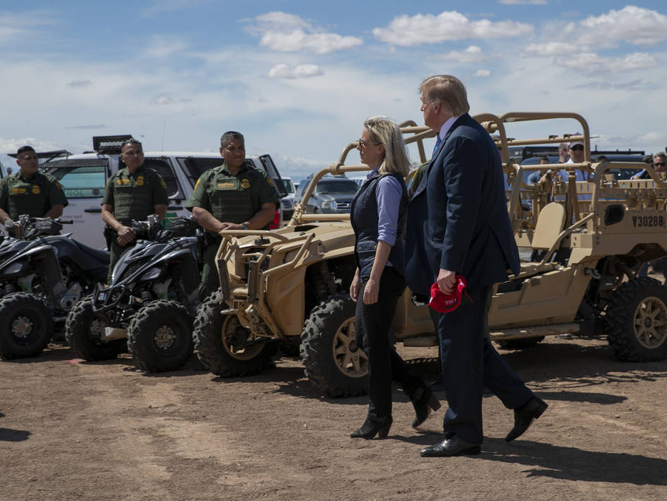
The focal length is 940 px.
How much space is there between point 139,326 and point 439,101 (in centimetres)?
357

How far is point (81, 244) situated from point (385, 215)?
4.99 metres

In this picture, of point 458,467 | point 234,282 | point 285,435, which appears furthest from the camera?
point 234,282

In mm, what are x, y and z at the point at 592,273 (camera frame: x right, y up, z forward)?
(2073, -180, 7518)

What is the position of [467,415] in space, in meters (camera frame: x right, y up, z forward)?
(0.66, -0.81, 4.61)

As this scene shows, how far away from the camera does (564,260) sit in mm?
7775

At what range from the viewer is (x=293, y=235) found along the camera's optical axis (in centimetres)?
675

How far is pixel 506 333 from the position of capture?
6957mm

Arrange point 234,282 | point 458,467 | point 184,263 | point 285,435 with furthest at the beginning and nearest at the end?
point 184,263, point 234,282, point 285,435, point 458,467

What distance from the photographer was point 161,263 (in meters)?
7.81

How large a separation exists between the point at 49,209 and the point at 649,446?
6.82m

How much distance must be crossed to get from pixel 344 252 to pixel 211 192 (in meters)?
1.75

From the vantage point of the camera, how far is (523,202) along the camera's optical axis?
9.24 metres

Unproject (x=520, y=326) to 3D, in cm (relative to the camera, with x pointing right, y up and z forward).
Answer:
(145, -59, 729)

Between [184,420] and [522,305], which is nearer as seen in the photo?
[184,420]

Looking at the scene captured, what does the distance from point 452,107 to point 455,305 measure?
979mm

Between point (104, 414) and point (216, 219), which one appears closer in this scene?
point (104, 414)

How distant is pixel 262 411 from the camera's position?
6012 millimetres

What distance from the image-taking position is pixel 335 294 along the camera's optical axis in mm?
6305

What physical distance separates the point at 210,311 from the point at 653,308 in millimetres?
3649

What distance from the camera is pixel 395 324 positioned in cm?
670

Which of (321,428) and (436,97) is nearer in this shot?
(436,97)

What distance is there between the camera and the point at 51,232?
29.3ft
